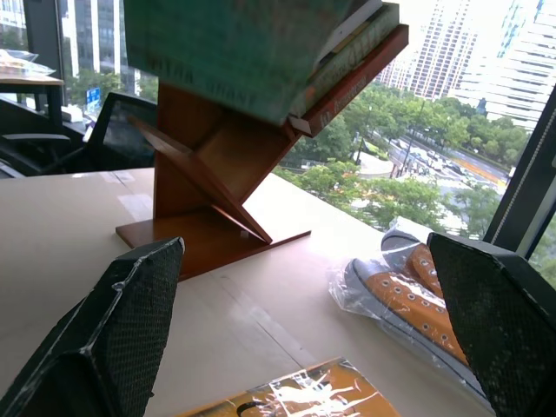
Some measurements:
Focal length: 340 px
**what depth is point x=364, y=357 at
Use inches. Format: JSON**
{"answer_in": 14.4}

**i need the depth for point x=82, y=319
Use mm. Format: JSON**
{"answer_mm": 63}

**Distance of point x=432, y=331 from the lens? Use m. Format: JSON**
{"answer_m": 0.361}

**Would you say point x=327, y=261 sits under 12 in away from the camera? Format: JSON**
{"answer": false}

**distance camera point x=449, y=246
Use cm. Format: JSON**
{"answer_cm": 9.1}

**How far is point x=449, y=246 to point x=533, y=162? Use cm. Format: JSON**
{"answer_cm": 66.2}

